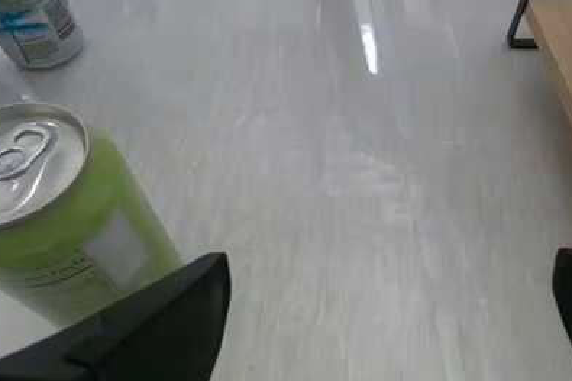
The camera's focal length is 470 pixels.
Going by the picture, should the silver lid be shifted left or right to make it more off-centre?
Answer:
left
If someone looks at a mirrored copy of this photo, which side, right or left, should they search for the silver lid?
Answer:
right
